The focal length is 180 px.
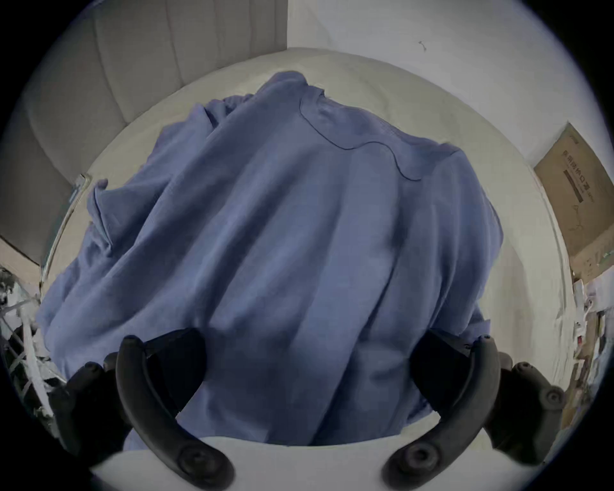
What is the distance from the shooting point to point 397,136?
0.122 meters

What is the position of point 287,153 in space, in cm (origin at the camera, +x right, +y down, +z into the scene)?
(-1.2, -5.5, 9.8)

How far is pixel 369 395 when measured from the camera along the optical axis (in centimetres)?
6.0

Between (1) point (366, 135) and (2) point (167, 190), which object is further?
(1) point (366, 135)

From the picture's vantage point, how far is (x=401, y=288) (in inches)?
3.11

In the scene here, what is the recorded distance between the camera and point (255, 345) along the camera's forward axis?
0.235 feet

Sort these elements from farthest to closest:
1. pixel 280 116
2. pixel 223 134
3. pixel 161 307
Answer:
pixel 280 116
pixel 223 134
pixel 161 307

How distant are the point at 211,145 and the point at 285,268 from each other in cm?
8.5

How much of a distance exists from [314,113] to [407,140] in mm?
80

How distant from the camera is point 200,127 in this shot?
10.2 cm

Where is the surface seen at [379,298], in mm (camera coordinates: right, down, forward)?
(33, 24, 77)

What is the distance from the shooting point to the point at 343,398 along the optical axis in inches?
2.44

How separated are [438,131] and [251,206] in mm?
264

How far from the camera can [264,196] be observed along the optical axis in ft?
0.287

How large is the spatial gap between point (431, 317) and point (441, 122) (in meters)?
0.307

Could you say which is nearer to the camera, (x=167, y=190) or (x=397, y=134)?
(x=167, y=190)

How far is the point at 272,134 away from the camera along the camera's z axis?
10.7 cm

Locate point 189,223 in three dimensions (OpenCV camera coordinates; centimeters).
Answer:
(-6.3, -1.2, 8.4)

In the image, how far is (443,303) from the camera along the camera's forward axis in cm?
7.7

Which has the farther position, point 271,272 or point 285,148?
point 285,148

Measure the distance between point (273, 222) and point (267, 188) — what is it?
18 millimetres

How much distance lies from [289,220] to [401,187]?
0.072 meters

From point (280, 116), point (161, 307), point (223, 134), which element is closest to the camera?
point (161, 307)
